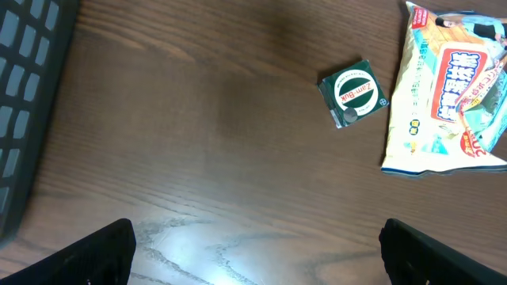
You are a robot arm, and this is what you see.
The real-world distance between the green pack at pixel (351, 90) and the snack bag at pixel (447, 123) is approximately 118 mm.
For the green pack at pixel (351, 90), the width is 66 mm.
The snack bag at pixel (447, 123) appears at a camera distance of 296 mm.
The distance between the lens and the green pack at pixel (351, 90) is 304 mm.
